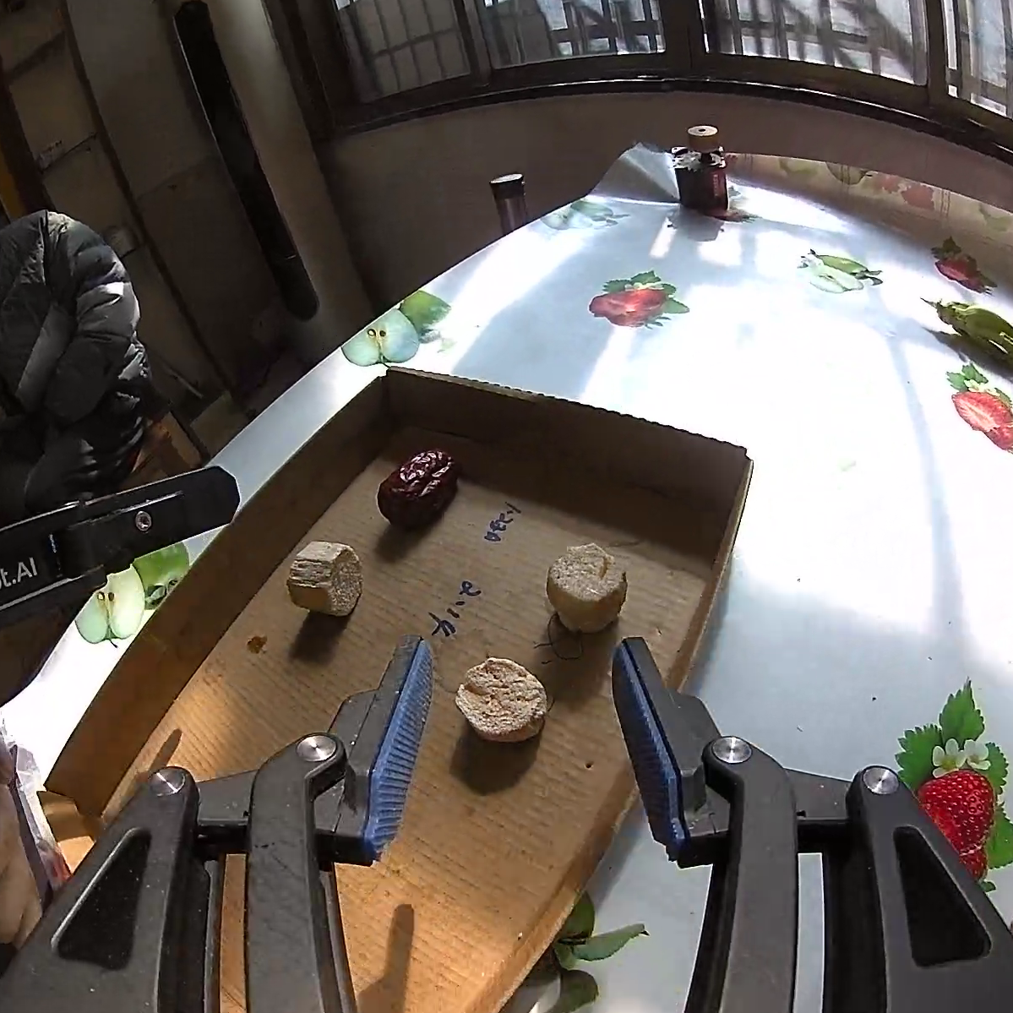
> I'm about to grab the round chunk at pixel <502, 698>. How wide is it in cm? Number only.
2.9
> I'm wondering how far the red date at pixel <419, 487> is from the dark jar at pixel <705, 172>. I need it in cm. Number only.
46.0
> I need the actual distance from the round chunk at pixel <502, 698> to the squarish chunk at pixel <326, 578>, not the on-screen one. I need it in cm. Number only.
8.6
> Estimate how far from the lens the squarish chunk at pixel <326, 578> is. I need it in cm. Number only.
19.5
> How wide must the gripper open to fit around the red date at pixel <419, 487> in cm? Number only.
4.2
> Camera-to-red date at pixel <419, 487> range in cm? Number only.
22.9
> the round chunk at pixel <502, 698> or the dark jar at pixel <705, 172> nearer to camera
round chunk
